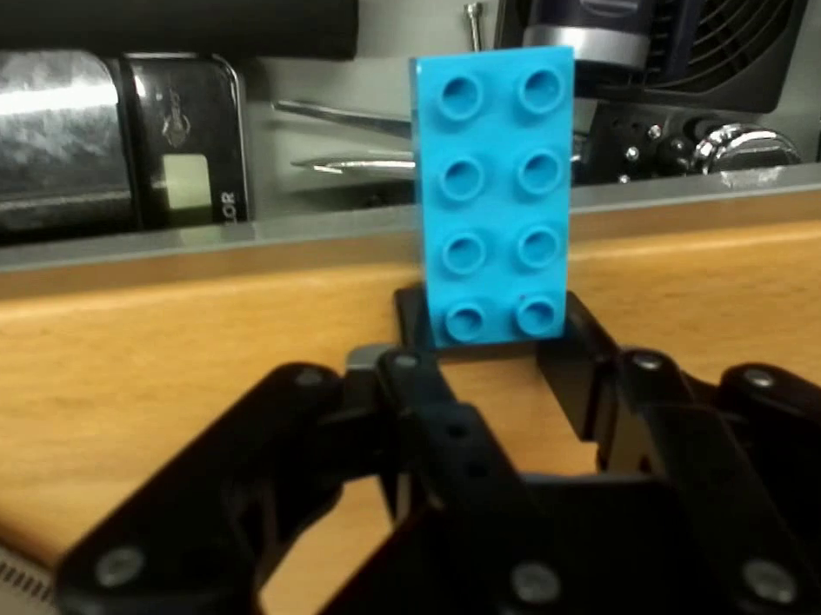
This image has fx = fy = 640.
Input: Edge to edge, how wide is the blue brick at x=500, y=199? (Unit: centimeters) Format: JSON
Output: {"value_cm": 3.4}
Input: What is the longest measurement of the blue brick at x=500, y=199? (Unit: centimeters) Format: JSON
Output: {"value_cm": 6.5}
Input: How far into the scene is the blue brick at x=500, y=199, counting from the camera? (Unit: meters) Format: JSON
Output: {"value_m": 0.143}
